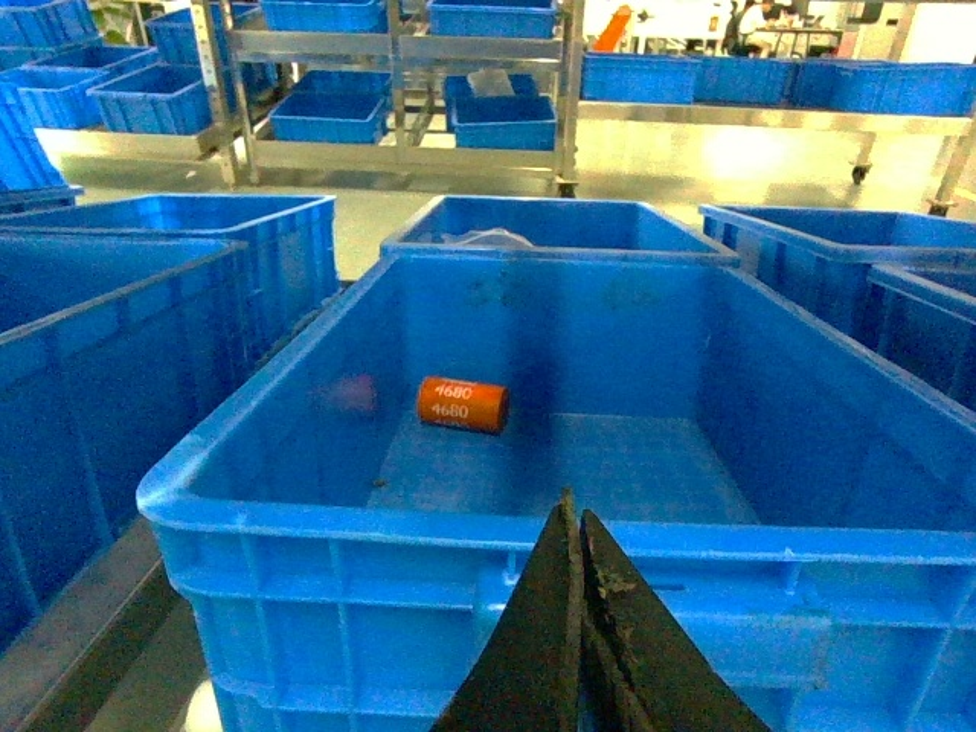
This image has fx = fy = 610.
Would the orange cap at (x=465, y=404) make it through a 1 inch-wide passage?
no
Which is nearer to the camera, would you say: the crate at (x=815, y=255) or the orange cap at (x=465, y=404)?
The orange cap, it seems.
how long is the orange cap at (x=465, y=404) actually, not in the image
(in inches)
Somewhere around 3.3 inches.
